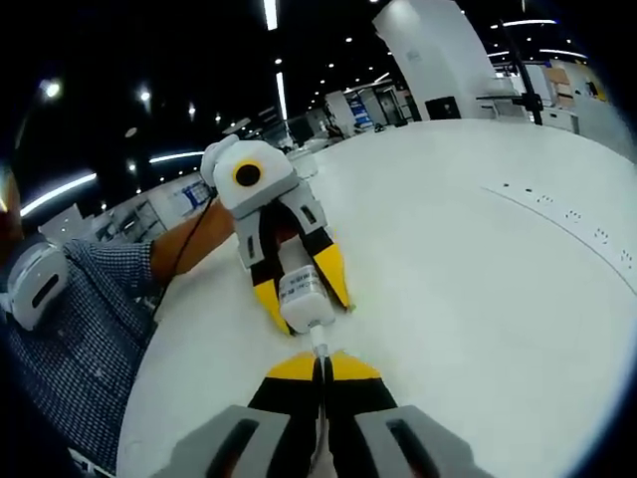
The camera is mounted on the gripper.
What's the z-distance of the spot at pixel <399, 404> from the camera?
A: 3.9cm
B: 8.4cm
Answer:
B
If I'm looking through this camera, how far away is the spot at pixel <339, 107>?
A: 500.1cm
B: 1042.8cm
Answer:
A
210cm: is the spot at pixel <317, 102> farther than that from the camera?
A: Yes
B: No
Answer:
A
